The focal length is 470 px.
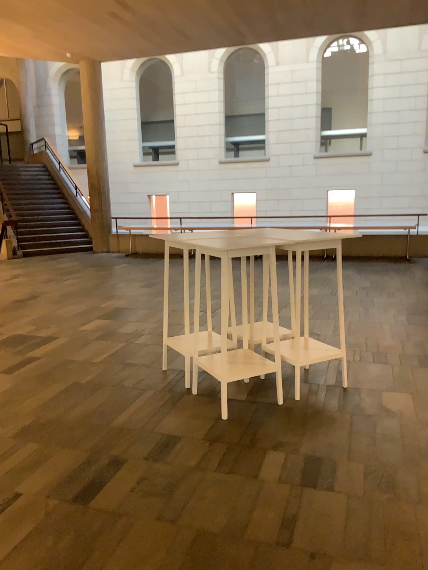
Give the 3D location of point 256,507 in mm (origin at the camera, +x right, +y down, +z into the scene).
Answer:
(208, 1102, 2277)

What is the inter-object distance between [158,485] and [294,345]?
159 cm

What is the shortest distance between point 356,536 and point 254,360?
4.96 feet

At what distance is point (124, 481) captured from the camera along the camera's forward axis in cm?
251

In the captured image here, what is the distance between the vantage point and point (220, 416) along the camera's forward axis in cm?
318

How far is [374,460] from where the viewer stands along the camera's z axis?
2.64 meters

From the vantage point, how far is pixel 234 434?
3.01 m

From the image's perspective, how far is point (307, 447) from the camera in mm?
2814

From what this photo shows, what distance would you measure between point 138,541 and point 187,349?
5.48 feet

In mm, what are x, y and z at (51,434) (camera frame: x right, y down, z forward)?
(-1034, 994, 3025)

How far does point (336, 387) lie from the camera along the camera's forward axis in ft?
11.9

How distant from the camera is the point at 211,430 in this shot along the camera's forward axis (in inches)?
121

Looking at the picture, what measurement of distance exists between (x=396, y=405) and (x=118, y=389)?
2057 millimetres

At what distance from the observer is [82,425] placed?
3.13m

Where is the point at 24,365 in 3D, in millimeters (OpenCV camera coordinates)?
(-1678, 770, 4215)

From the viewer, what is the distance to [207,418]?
3.23 metres

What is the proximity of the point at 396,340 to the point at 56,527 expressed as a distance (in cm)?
350
